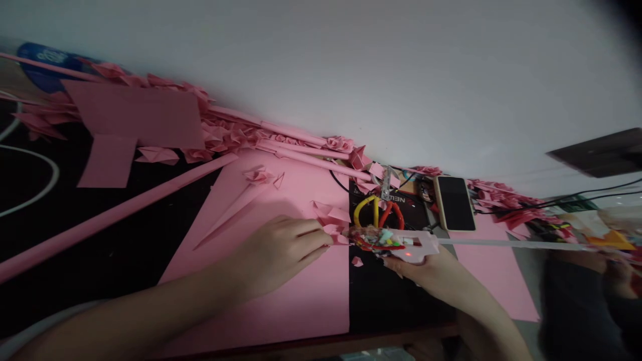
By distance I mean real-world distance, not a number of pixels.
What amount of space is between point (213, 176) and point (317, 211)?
0.559 feet

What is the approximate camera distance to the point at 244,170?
0.251 m

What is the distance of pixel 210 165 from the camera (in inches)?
8.69

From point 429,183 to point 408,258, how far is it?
29.3 centimetres

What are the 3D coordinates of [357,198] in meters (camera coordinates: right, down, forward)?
(0.071, 0.046, 0.307)

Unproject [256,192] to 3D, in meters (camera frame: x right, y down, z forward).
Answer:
(-0.096, 0.023, 0.236)

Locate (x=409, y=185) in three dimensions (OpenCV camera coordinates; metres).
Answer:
(0.229, 0.017, 0.411)

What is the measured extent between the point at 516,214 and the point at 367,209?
51.0cm

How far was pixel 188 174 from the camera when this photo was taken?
20.4cm

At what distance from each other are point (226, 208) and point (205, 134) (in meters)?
0.133

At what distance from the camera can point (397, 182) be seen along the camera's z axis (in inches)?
14.31

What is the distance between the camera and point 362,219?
31.1 cm

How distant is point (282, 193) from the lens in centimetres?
25.4

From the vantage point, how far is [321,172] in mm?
313

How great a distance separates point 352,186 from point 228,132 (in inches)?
9.68

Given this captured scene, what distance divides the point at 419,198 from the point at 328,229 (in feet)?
0.889

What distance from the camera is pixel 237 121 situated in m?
0.234

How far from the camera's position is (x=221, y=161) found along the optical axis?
232mm
